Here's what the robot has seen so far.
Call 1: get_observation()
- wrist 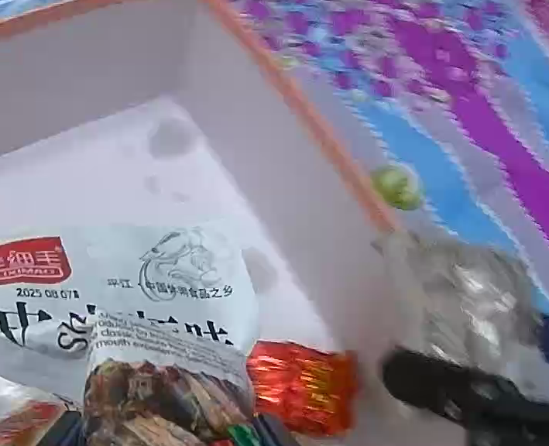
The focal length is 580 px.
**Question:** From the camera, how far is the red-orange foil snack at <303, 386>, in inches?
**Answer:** 12.8 inches

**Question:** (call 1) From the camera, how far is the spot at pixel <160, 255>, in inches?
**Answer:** 6.8 inches

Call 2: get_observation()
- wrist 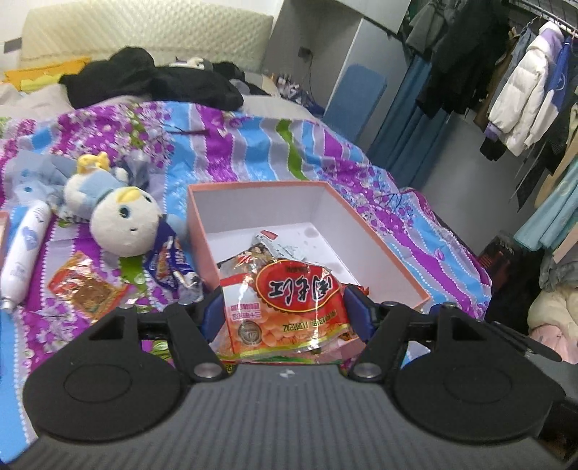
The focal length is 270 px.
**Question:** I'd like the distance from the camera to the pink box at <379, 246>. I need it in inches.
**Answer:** 19.1 inches

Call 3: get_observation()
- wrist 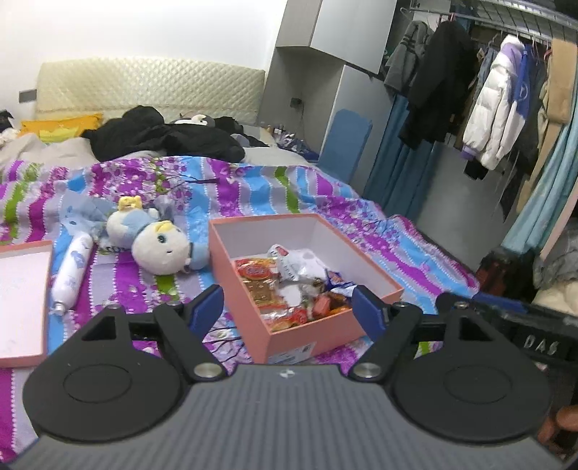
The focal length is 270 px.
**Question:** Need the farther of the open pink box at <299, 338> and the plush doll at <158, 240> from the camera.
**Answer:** the plush doll

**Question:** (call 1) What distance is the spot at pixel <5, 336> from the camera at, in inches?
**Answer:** 6.1 inches

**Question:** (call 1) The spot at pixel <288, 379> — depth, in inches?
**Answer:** 12.9 inches

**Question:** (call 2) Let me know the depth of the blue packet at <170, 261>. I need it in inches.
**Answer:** 14.4 inches

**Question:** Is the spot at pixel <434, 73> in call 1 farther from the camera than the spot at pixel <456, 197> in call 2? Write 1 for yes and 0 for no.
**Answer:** 0

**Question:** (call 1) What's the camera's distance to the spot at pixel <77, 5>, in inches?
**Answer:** 11.5 inches

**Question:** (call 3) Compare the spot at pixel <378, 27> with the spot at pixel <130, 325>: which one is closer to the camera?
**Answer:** the spot at pixel <130, 325>

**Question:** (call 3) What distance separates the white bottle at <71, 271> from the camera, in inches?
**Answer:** 16.4 inches

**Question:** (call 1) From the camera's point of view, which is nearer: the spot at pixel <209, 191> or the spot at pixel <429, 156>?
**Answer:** the spot at pixel <209, 191>

